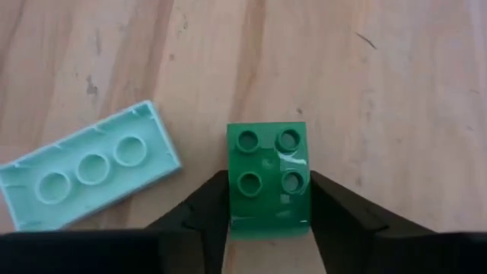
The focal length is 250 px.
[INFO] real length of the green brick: 4 cm
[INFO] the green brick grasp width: 3 cm
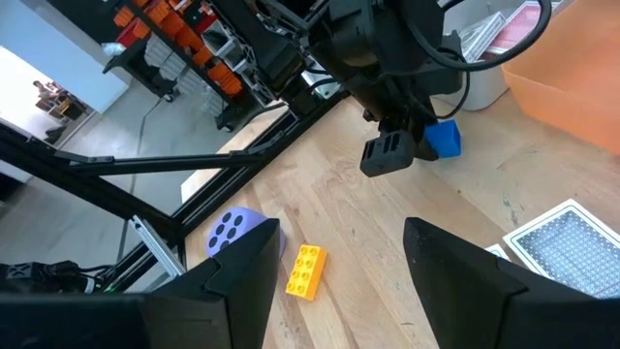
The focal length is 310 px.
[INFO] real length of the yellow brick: 6 cm
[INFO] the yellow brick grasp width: 4 cm
